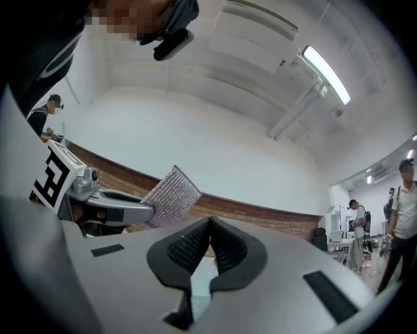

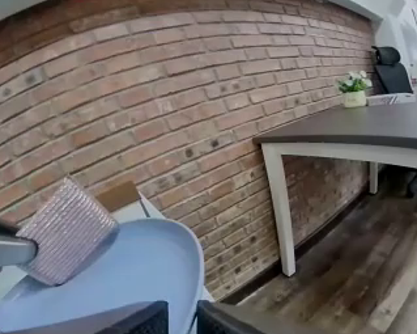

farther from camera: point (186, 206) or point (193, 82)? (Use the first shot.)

Point (193, 82).

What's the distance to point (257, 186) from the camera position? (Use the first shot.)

1.26 meters.

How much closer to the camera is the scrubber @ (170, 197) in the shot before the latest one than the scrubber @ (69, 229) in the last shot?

0.03 meters.

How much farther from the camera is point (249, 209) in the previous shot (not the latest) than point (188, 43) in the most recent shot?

0.53 meters.

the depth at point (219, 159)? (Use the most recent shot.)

0.80 meters.

